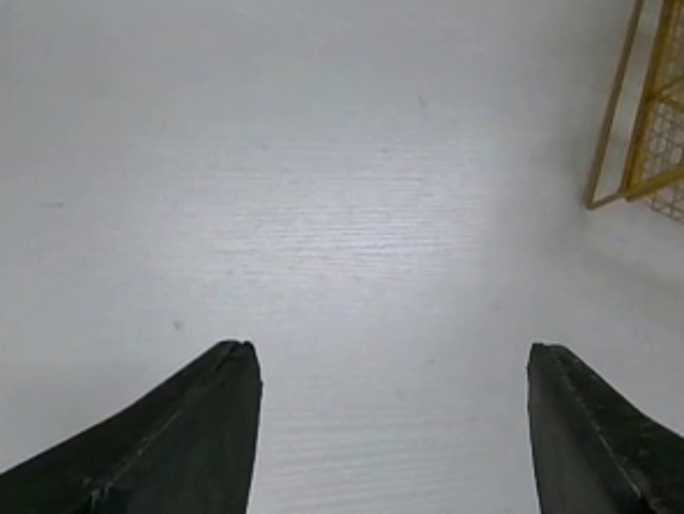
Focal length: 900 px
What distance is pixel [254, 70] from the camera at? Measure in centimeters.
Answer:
roughly 48.7 centimeters
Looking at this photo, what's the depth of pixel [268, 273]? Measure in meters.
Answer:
roughly 0.467 meters
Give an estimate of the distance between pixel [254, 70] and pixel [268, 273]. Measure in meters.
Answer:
roughly 0.110 meters
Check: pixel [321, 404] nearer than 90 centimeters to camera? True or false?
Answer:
true
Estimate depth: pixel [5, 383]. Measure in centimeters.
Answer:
roughly 42.5 centimeters
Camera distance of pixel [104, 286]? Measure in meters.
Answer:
roughly 0.445 meters
